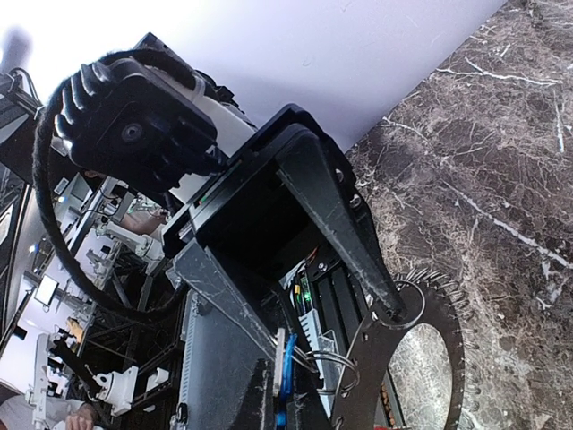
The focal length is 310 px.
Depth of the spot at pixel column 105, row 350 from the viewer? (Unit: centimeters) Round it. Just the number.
268

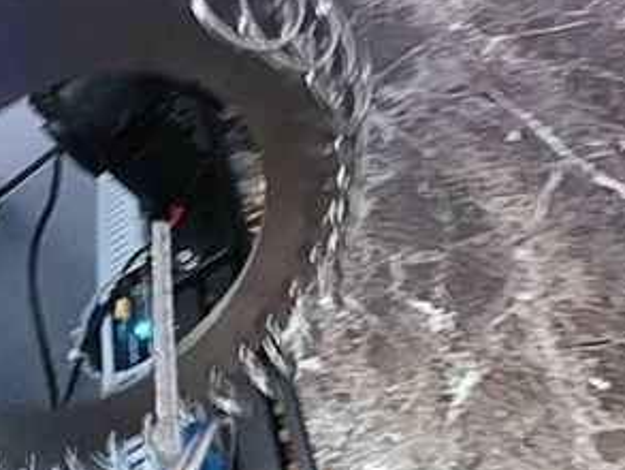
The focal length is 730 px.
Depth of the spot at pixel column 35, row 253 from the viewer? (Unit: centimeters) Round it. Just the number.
62

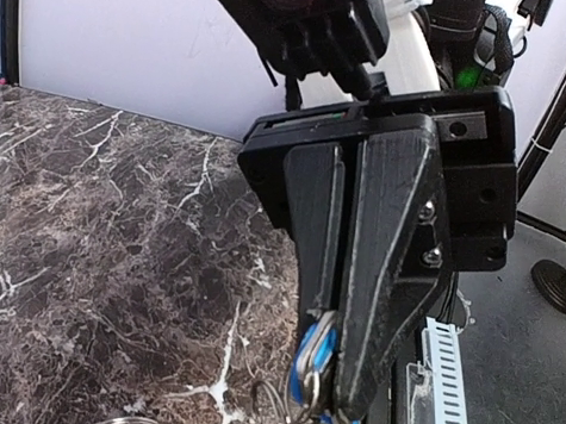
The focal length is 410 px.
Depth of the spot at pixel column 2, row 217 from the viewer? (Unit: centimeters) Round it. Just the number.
39

